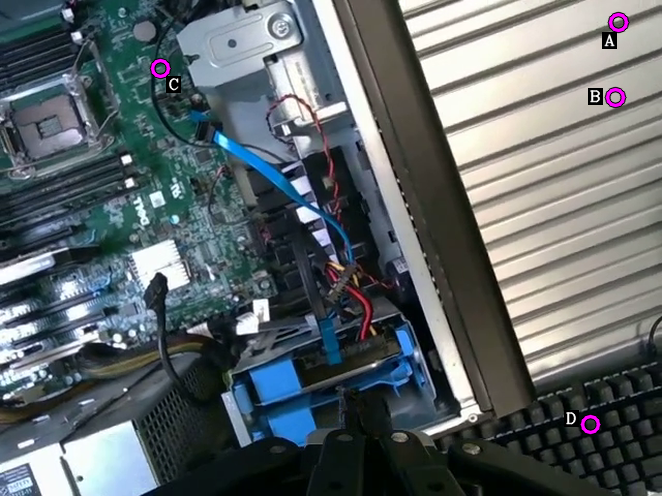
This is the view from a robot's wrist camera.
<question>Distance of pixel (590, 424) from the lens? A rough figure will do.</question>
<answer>It's 374 millimeters away.</answer>
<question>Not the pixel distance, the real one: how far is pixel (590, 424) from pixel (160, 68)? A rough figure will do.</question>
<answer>516 millimeters or so.</answer>
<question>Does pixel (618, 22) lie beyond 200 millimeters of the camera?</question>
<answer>Yes</answer>
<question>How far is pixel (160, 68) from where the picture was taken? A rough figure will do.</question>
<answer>It's about 371 millimeters away.</answer>
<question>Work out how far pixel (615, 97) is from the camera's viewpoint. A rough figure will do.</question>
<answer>401 millimeters, roughly.</answer>
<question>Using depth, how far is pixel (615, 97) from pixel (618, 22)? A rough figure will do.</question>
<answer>roughly 72 millimeters</answer>
